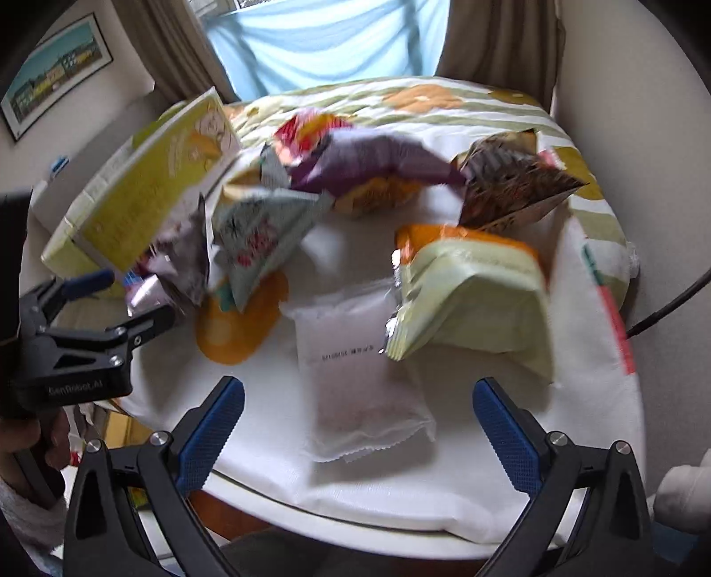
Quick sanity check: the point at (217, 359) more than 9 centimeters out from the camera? yes
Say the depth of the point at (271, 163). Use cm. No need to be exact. 20 centimeters
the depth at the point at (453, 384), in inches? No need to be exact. 6 inches
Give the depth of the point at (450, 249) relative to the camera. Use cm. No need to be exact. 14 centimeters
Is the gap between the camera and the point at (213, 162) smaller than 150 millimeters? no
